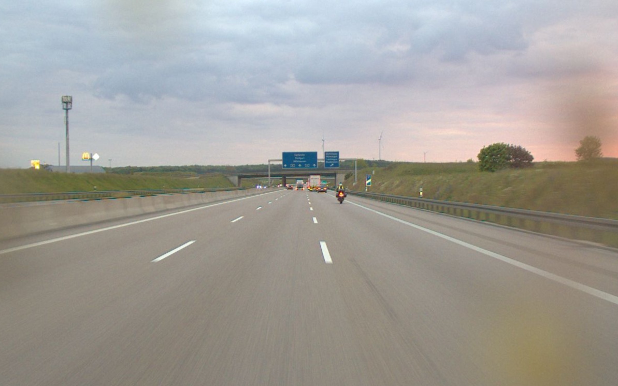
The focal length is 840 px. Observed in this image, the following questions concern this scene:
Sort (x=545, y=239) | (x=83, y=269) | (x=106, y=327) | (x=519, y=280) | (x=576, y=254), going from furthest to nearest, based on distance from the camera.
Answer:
(x=545, y=239)
(x=576, y=254)
(x=83, y=269)
(x=519, y=280)
(x=106, y=327)

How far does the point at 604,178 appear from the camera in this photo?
3370 centimetres

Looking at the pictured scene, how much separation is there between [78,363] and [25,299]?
4.38m

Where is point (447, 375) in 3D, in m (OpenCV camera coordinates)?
(1.13, 1.43, 6.85)

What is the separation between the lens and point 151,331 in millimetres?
8831

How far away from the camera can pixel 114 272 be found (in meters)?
14.6

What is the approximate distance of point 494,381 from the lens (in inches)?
265

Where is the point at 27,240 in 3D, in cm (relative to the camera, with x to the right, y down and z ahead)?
(-752, 120, 2242)

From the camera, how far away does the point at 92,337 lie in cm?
849

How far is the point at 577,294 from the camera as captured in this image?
40.0ft

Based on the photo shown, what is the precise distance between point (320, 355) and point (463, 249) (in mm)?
13279

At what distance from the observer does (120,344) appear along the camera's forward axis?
26.7 ft

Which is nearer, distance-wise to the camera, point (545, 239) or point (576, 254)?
point (576, 254)

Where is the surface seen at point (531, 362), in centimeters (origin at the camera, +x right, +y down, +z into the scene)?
(198, 144, 744)

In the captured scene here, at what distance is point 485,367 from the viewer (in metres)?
7.23

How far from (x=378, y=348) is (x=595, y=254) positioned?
12.8 metres

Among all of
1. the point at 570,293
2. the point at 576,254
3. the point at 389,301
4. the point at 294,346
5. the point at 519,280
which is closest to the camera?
the point at 294,346

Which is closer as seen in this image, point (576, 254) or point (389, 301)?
point (389, 301)

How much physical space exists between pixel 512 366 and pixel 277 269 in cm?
857

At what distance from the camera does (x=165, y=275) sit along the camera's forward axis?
14.2 m

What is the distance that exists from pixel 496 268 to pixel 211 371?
9.88 metres

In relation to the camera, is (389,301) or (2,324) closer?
(2,324)

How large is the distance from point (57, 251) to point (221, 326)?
10.7 metres
